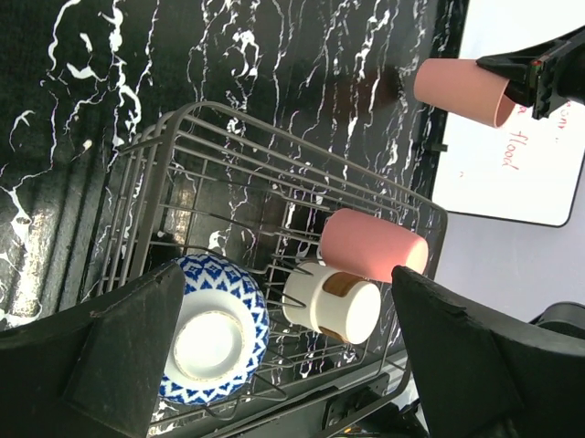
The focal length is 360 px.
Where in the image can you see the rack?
[275,147]

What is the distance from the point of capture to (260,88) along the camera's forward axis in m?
0.351

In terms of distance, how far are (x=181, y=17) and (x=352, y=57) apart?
236 millimetres

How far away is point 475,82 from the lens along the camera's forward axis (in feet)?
1.527

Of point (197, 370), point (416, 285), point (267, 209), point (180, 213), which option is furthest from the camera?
point (267, 209)

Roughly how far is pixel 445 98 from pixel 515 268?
44.9 centimetres

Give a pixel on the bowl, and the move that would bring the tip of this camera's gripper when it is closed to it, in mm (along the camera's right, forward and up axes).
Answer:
(215, 333), offset (-51, 90, -56)

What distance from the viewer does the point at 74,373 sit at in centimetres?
7.2

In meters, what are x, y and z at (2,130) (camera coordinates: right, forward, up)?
(-0.178, 0.215, 0.056)

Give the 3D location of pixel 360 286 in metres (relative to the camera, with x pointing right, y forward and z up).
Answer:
(0.067, 0.358, -0.065)

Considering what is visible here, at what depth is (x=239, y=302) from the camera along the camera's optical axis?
10.12 inches

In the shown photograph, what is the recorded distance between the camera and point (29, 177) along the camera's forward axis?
229mm

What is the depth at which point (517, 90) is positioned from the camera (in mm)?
429

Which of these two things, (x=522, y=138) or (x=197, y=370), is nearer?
(x=197, y=370)

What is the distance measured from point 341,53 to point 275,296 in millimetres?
303

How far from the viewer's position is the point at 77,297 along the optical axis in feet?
0.864

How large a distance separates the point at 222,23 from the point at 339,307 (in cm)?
28.3

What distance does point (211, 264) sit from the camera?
0.270 metres

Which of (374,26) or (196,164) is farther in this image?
(374,26)
